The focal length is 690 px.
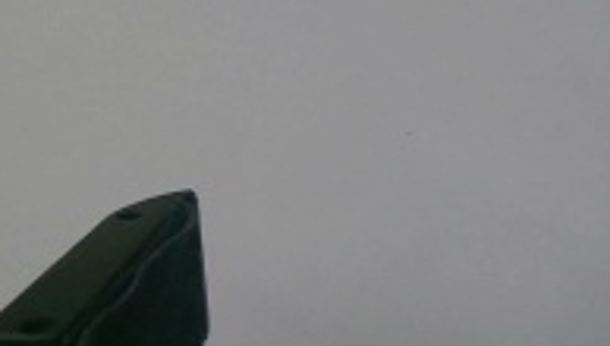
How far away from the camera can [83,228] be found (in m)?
0.193

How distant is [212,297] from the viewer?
0.167 m

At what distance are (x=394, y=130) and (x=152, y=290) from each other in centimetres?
12.2

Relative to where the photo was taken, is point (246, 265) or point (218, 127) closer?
point (246, 265)

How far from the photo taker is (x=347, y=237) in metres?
0.171

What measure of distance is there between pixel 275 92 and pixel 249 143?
2.2 cm

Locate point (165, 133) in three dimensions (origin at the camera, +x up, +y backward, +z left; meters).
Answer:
(0.012, -0.214, 0.041)

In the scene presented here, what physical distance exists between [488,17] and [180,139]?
4.20 inches

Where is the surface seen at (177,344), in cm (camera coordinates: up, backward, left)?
(-2.2, -9.0, 1.6)

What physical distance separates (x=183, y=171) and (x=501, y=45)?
0.104 meters

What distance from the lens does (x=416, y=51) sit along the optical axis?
0.217 metres

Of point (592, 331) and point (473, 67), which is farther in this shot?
point (473, 67)

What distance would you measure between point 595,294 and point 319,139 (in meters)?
0.088

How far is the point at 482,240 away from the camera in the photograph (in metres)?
0.161

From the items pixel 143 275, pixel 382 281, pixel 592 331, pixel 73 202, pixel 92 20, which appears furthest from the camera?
pixel 92 20

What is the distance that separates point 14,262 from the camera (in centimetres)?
18.9

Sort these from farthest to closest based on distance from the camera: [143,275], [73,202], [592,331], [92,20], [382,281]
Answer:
[92,20], [73,202], [382,281], [592,331], [143,275]

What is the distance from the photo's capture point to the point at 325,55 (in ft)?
0.738

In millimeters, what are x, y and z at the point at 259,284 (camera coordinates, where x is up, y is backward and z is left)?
(-27, -166, 10)

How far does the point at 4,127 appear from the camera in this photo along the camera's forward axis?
231mm

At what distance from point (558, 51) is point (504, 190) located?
6.0 cm

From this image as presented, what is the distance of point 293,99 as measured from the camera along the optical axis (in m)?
0.213

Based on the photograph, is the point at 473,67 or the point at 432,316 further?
the point at 473,67
